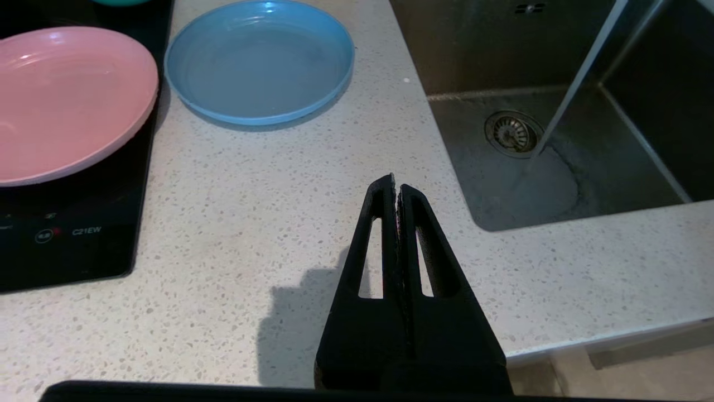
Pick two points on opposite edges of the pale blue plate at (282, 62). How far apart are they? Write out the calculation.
True span: about 18.9 cm
Edges: (164, 64), (353, 61)
Apparent span = sqrt((353 - 164)^2 + (64 - 61)^2) = 189 px
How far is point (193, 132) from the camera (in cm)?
34.4
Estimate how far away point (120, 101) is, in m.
0.34
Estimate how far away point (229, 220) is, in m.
0.30
